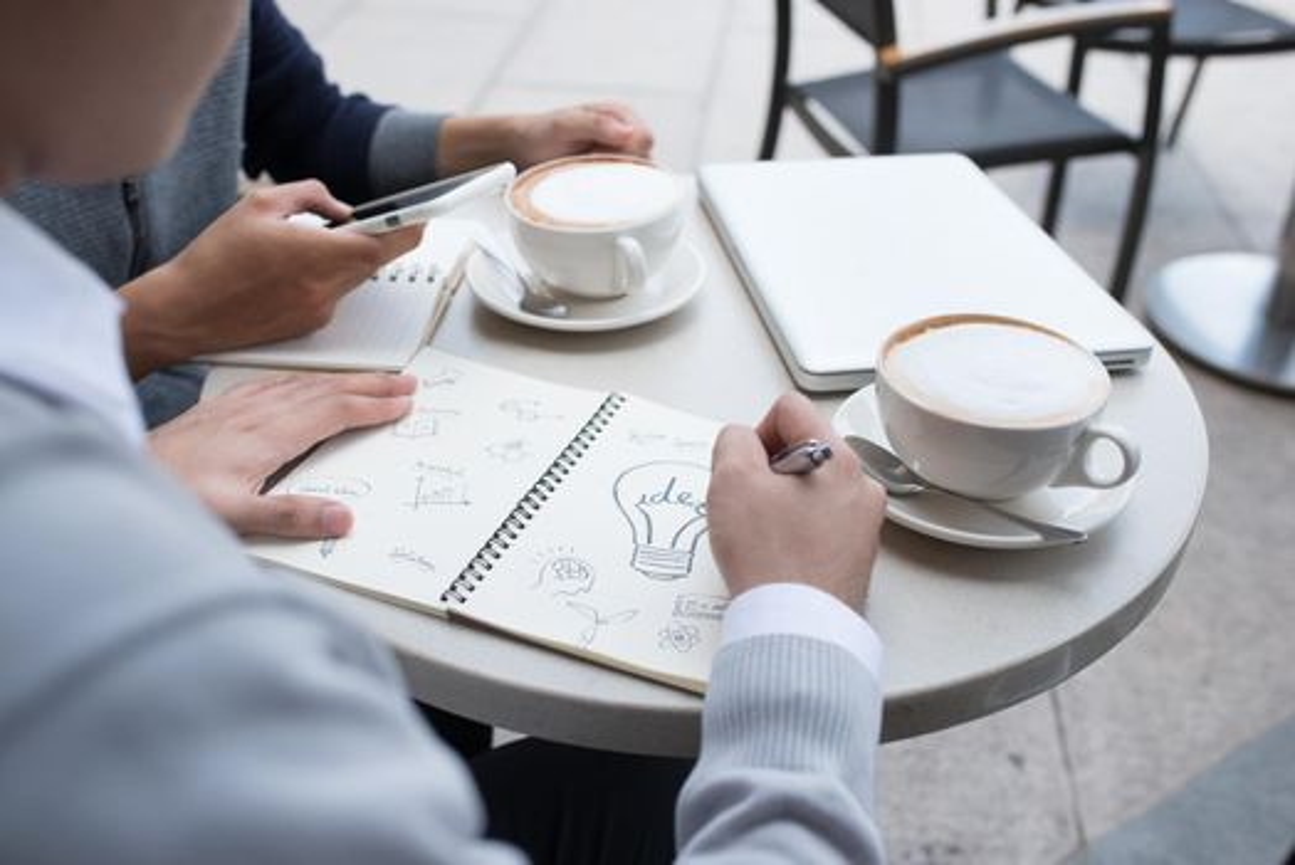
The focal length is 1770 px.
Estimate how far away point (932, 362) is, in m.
0.952
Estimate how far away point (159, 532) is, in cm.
59.2
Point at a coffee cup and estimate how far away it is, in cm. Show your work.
Location: (997, 406)
Endpoints: (878, 371), (1138, 451)
Apparent span = √((1138 - 878)² + (451 - 371)²) = 272 px
True span ≈ 14.2 cm
Depth = focal length × true span / apparent span = 1770 × 14.2 / 272 = 92.4 cm
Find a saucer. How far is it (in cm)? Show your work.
Location: (970, 512)
Endpoints: (836, 428), (1100, 527)
Apparent span = √((1100 - 836)² + (527 - 428)²) = 282 px
True span ≈ 15.0 cm
Depth = focal length × true span / apparent span = 1770 × 15.0 / 282 = 94.1 cm
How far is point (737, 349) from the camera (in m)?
1.090
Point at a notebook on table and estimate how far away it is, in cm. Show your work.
Location: (527, 517)
Endpoints: (295, 468), (715, 567)
Apparent span = √((715 - 295)² + (567 - 468)²) = 432 px
True span ≈ 22.7 cm
Depth = focal length × true span / apparent span = 1770 × 22.7 / 432 = 93.0 cm
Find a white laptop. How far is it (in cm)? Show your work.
Location: (898, 258)
Endpoints: (715, 223), (1150, 337)
Apparent span = √((1150 - 715)² + (337 - 223)²) = 450 px
True span ≈ 29.3 cm
Depth = focal length × true span / apparent span = 1770 × 29.3 / 450 = 115.2 cm
